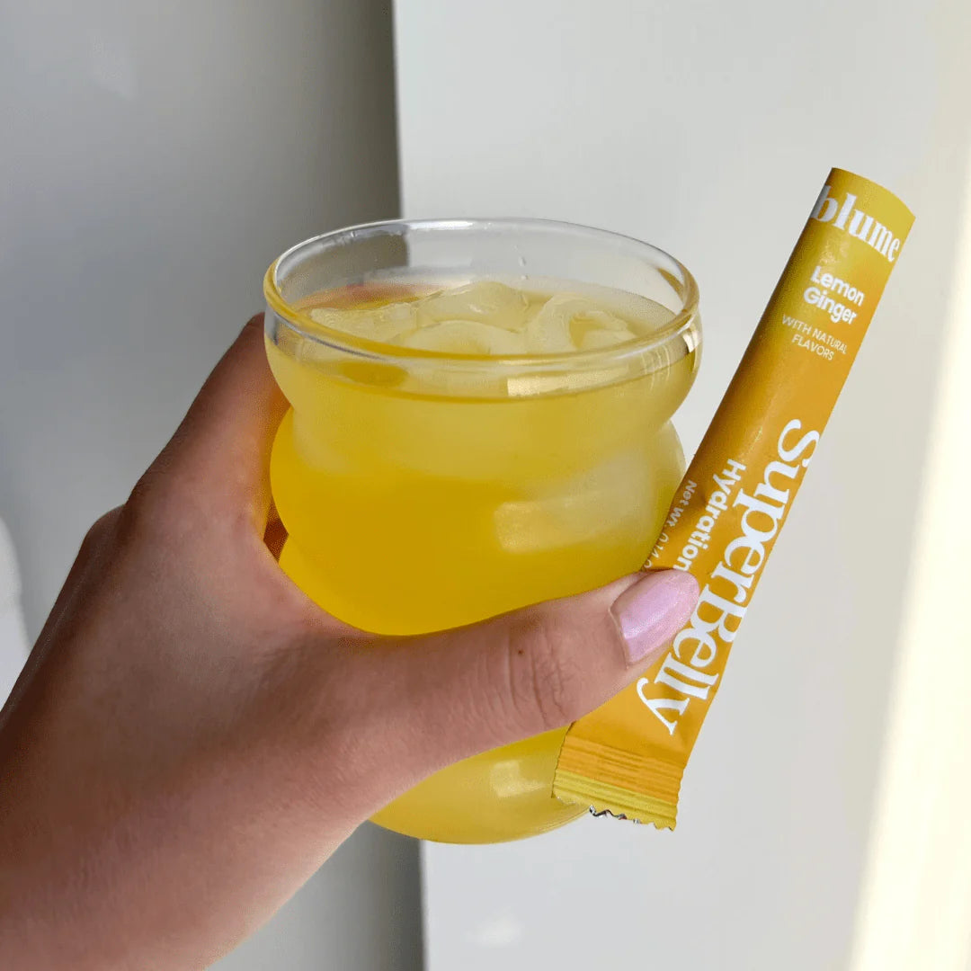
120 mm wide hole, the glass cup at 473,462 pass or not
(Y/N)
Y
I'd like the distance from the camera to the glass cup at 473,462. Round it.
~24 cm
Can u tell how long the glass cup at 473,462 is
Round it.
~10 cm
